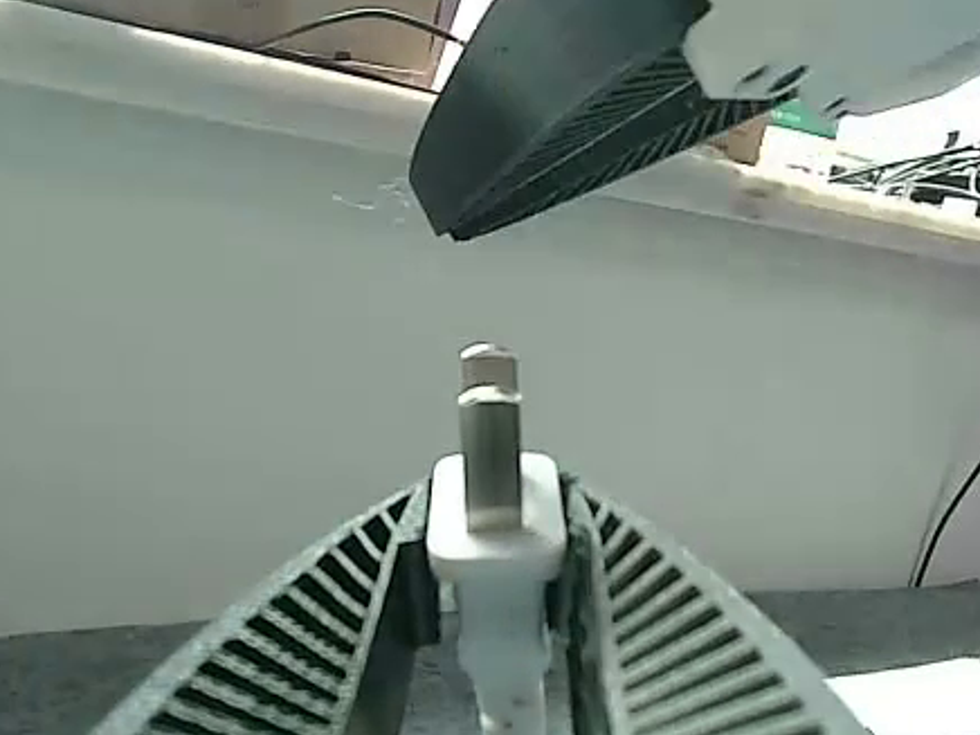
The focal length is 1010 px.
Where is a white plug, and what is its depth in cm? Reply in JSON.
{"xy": [495, 511], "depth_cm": 11.9}
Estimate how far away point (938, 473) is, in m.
0.714
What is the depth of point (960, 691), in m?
0.559
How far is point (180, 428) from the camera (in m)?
0.461
